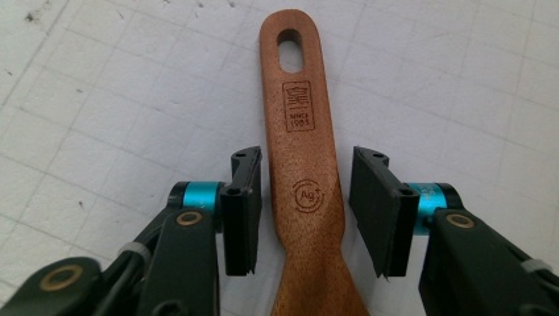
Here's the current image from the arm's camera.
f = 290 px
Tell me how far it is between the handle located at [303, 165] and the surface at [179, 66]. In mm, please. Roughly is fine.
68
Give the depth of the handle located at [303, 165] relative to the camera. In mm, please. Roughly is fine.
104
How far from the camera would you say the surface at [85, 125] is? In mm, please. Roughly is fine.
116
